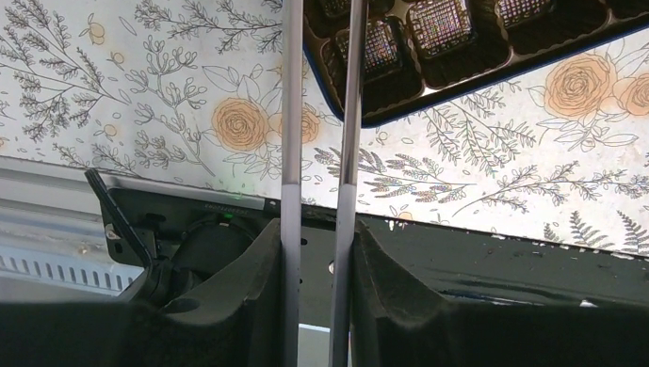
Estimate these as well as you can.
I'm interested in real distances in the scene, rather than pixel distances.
The distance separating the spot at column 200, row 164 and the spot at column 425, row 54 is roughly 173 millimeters.
Going straight from the spot at column 501, row 160 to the spot at column 275, row 68 covers 161 millimeters.
As far as I can tell, the spot at column 275, row 68 is 255 millimeters from the camera.
When the spot at column 501, row 160 and the spot at column 123, row 280 are compared by camera distance, the farther is the spot at column 123, row 280.
As far as I can tell, the spot at column 200, row 164 is 295 millimeters from the camera.
The spot at column 443, row 166 and the spot at column 425, row 54 differ in depth, and the closer of them is the spot at column 425, row 54.
